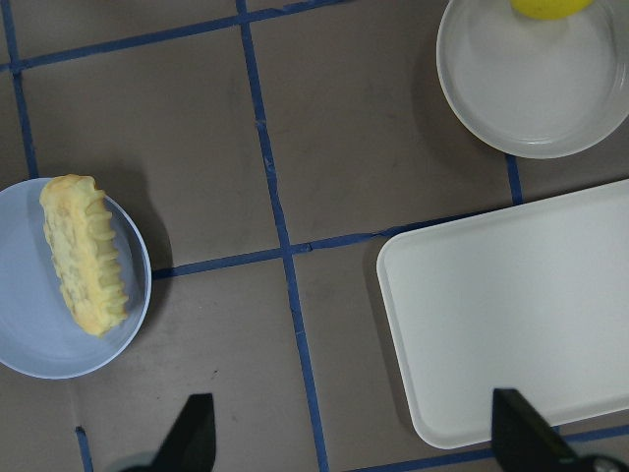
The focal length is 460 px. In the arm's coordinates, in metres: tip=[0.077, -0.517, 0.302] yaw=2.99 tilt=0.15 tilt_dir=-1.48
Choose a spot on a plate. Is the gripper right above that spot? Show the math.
Plate: pixel (38, 335)
Where the gripper would land: (340, 303)
Offset right in the picture ≈ -0.315 m
Offset up in the picture ≈ -0.029 m
Picture right, in the arm's axes = (cos(yaw), sin(yaw)) = (cos(2.99), sin(2.99)) = (-0.989, 0.151)
Picture up, in the arm's axes = (-sin(yaw), cos(yaw)) = (-0.151, -0.989)
Move = offset right × picture right + offset up × picture up = -0.315 × (-0.989, 0.151) + (-0.029) × (-0.151, -0.989) = (0.316, -0.019) m
Goal = tip + move = (0.077, -0.517) + (0.316, -0.019) = (0.393, -0.536) m
Length of the move = √(0.316² + (-0.019)²) = 0.317 m
Lined up (within 0.02 m)? 0.317 ≥ 0.02, so no
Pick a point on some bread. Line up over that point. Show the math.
Bread: pixel (86, 254)
Where the gripper would land: (340, 303)
Offset right in the picture ≈ -0.228 m
Offset up in the picture ≈ 0.055 m
Picture right, in the arm's axes = (cos(yaw), sin(yaw)) = (cos(2.99), sin(2.99)) = (-0.989, 0.151)
Picture up, in the arm's axes = (-sin(yaw), cos(yaw)) = (-0.151, -0.989)
Move = offset right × picture right + offset up × picture up = -0.228 × (-0.989, 0.151) + 0.055 × (-0.151, -0.989) = (0.217, -0.089) m
Goal = tip + move = (0.077, -0.517) + (0.217, -0.089) = (0.294, -0.606) m
Length of the move = √(0.217² + (-0.089)²) = 0.235 m
Already lined up (within 0.02 m)? 0.235 ≥ 0.02, so no
